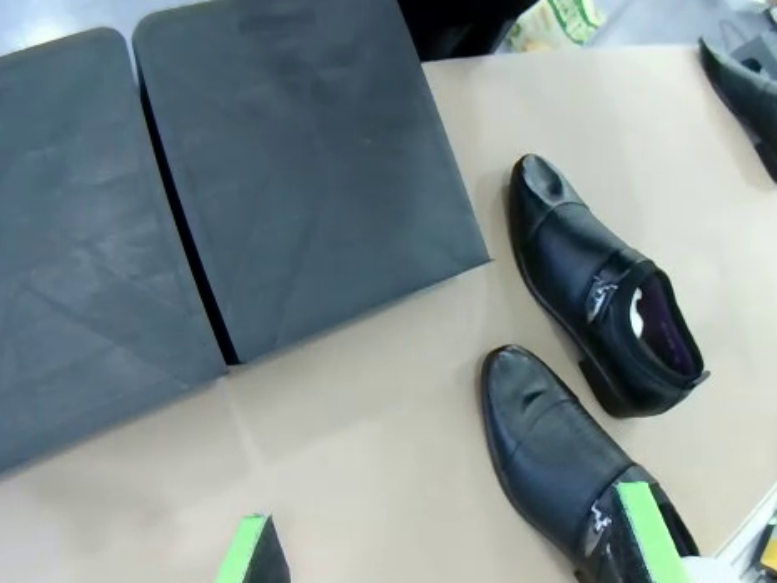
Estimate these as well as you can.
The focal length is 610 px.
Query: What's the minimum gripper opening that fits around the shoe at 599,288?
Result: ~10.0 centimeters
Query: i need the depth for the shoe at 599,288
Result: ~50.8 centimeters
